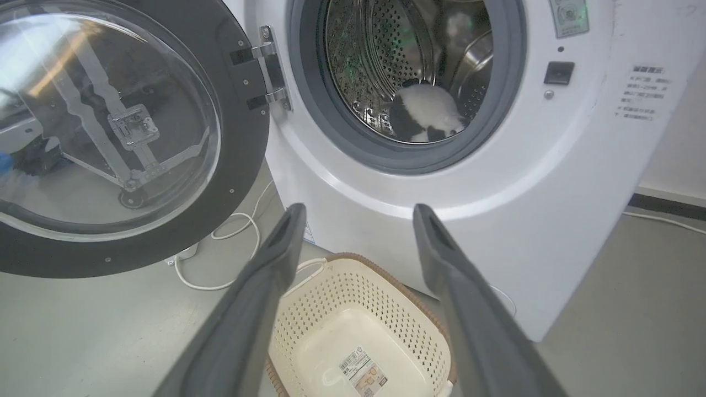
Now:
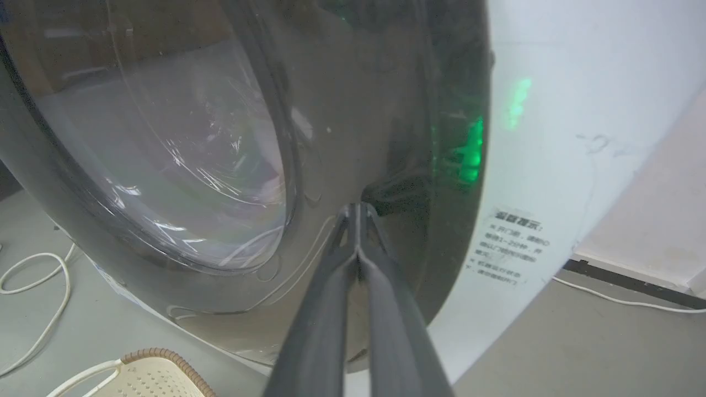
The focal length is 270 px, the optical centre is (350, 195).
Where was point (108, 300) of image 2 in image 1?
hidden
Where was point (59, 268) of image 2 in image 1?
[249, 222]
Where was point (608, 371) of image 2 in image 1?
out of view
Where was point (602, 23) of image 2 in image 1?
out of view
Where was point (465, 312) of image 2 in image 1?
[614, 157]
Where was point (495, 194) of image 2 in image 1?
[630, 54]
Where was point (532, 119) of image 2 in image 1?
[647, 3]
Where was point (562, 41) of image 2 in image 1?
out of view
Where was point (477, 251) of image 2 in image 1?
[623, 99]
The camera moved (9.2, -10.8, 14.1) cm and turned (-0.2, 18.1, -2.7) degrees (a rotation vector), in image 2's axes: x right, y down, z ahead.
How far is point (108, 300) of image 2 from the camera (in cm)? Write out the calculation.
Match in image 1: hidden, so can't triangulate
Depth by eye: about 56.2 cm
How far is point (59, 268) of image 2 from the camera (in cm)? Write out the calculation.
Match in image 1: (249, 222)
Lens distortion: too large to triangulate
Depth by eye: about 60.9 cm
